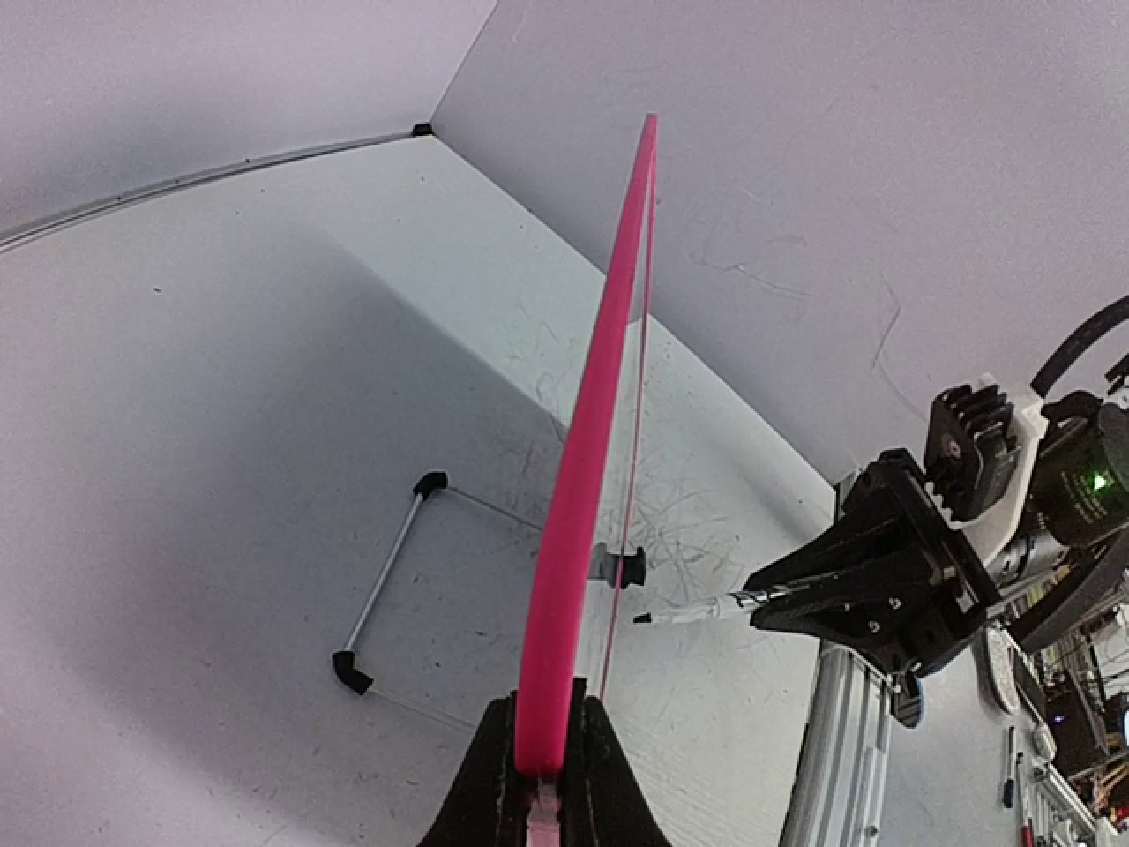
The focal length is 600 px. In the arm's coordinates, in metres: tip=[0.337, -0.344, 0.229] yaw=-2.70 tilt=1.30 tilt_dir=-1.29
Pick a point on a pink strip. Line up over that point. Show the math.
Pink strip: at (570, 528)
Spot straight below the gripper: (313, 818)
Gap right in the picture: about -0.019 m (measured parallel to the ground, though from here the point appears right of the landing spot)
Gap up in the picture: about 0.010 m
Picture right, in the arm's axes = (cos(yaw), sin(yaw)) = (cos(-2.70), sin(-2.70)) = (-0.904, -0.427)
Picture up, in the arm's axes = (-sin(yaw), cos(yaw)) = (0.427, -0.904)
Move = gap right * picture right + gap up * picture up = -0.019 * (-0.904, -0.427) + 0.010 * (0.427, -0.904) = (0.021, -0.001) m
New position = tip + move = (0.337, -0.344) + (0.021, -0.001) = (0.358, -0.345) m
Distance to move = sqrt(0.021^2 + (-0.001)^2) = 0.021 m
Lined up before moving (within 0.02 m)? 0.021 >= 0.02, so no
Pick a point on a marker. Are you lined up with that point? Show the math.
Marker: at (731, 604)
Spot straight below the gripper: (313, 818)
Gap right in the picture: about 0.120 m
Gap up in the picture: about 0.080 m
Picture right, in the arm's axes = (cos(yaw), sin(yaw)) = (cos(-2.70), sin(-2.70)) = (-0.904, -0.427)
Picture up, in the arm's axes = (-sin(yaw), cos(yaw)) = (0.427, -0.904)
Move = gap right * picture right + gap up * picture up = 0.120 * (-0.904, -0.427) + 0.080 * (0.427, -0.904) = (-0.074, -0.124) m
New position = tip + move = (0.337, -0.344) + (-0.074, -0.124) = (0.263, -0.468) m
Distance to move = sqrt((-0.074)^2 + (-0.124)^2) = 0.144 m
Lined up (within 0.02 m)? 0.144 >= 0.02, so no
